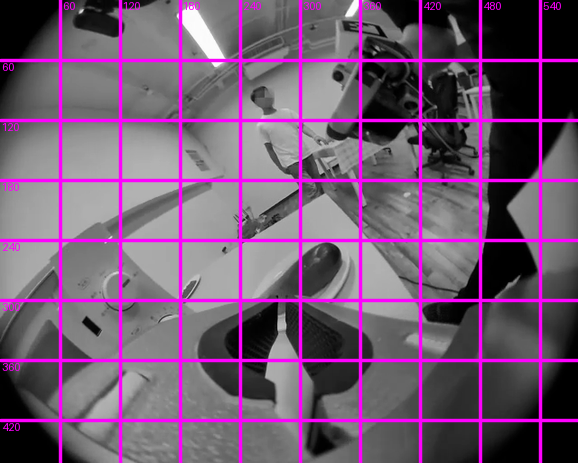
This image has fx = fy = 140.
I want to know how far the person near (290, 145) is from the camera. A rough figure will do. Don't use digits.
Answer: One hundred twenty-six centimetres.
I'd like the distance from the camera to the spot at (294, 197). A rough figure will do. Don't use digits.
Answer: Three hundred thirty-three centimetres.
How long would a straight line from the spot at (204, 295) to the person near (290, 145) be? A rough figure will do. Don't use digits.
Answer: One hundred forty-one centimetres.
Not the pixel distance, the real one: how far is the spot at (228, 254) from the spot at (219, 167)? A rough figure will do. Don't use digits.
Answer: Three hundred twenty-four centimetres.
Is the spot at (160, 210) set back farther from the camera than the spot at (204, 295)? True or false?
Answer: True.
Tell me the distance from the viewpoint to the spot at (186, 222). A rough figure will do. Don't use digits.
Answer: One hundred fifty-three centimetres.
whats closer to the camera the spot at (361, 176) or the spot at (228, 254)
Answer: The spot at (228, 254).
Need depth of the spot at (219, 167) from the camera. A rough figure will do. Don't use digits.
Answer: Two hundred ninety-seven centimetres.
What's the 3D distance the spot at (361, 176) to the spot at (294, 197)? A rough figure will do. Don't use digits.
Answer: One hundred sixty-six centimetres.
